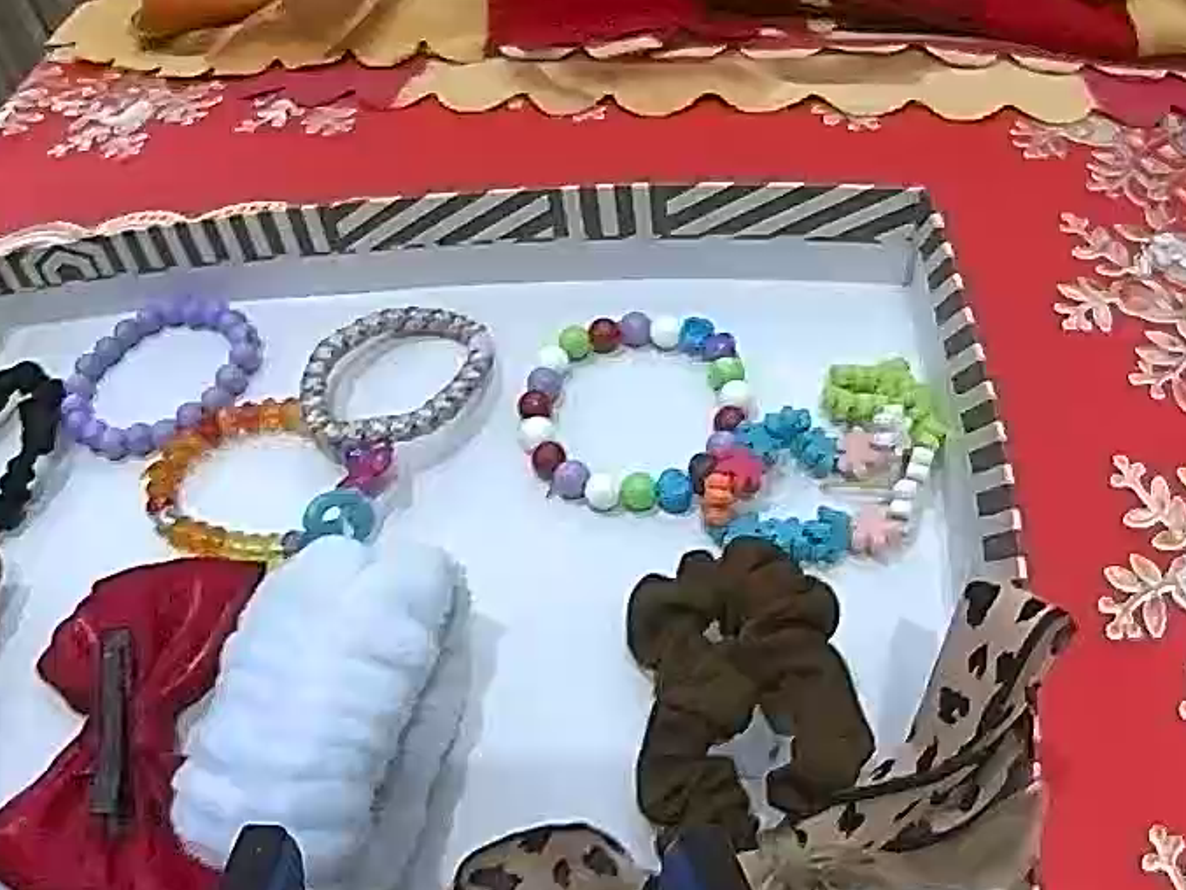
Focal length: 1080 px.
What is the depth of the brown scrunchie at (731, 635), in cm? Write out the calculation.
Physical span: about 4.3 cm
Edges: (649, 717), (846, 667)
Apparent span = sqrt((846 - 649)^2 + (717 - 667)^2) = 203 px
Distance = focal length * physical span / apparent span = 1080 * 4.3 / 203 = 22.9 cm
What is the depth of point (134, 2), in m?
0.512
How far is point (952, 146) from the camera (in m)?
0.341
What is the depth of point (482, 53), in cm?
41.4
